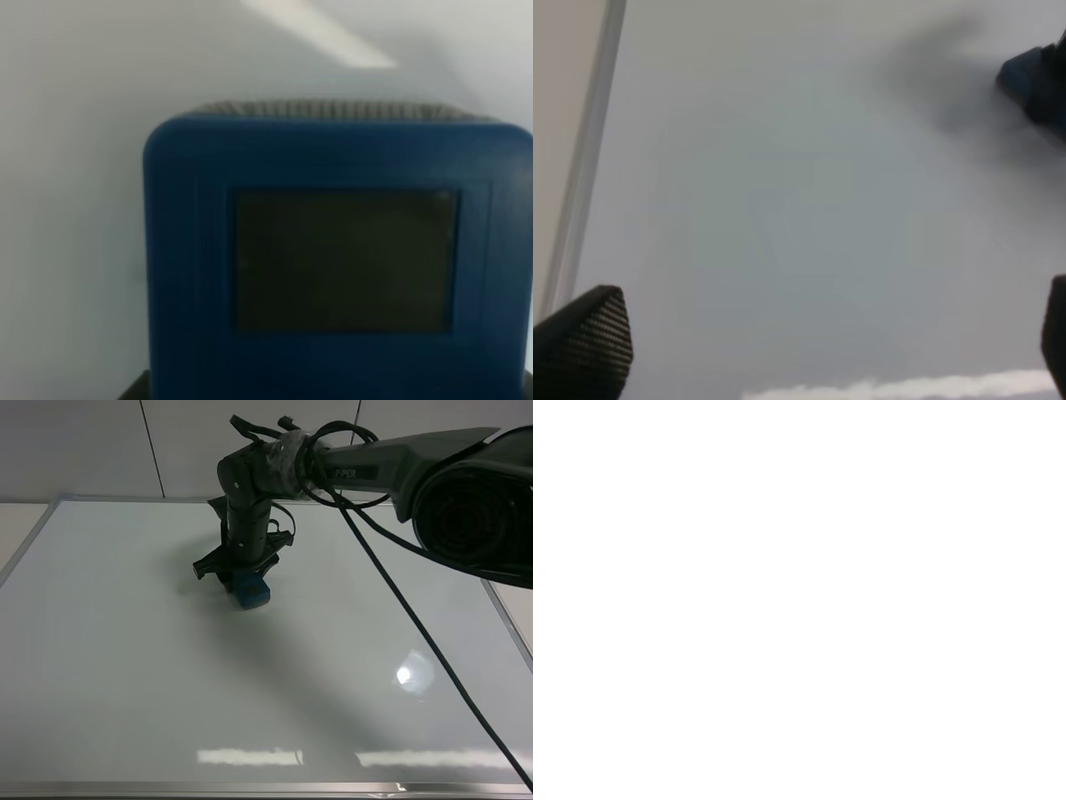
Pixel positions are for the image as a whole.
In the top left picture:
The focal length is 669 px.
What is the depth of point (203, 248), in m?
0.100
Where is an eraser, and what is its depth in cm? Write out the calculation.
Location: (338, 309)
Endpoints: (150, 320), (527, 320)
Size in pixels = 527 − 150 = 377 px
Physical size ≈ 5.8 cm
Depth = focal length × physical size / size in pixels = 669 × 5.8 / 377 = 10.3 cm
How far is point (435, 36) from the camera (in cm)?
14.0
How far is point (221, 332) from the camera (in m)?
0.101
